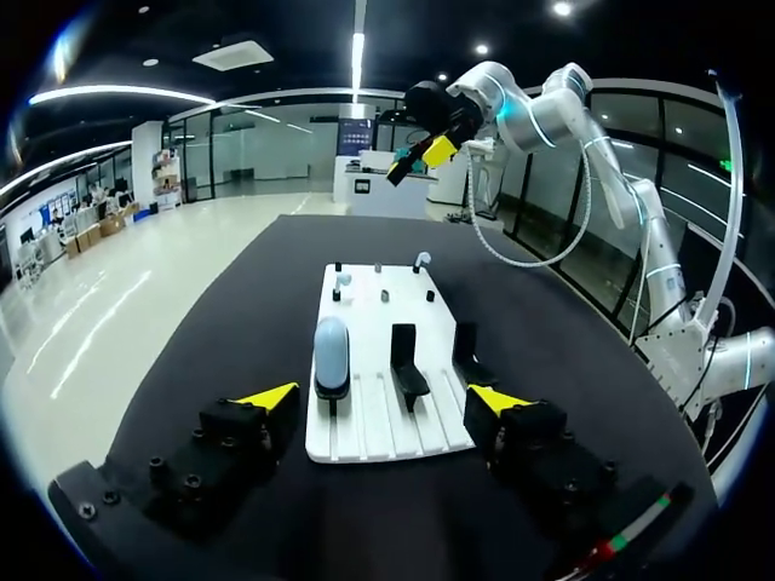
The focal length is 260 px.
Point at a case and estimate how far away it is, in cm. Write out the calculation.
Location: (331, 352)
Endpoints: (314, 359), (349, 359)
Size in the image = 349 - 314 = 35 px
Physical size: about 2.4 cm
Depth = focal length * physical size / size in the image = 260 * 2.4 / 35 = 17.8 cm
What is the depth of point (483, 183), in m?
3.084
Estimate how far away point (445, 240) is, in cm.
59.1
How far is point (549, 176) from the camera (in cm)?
258.8
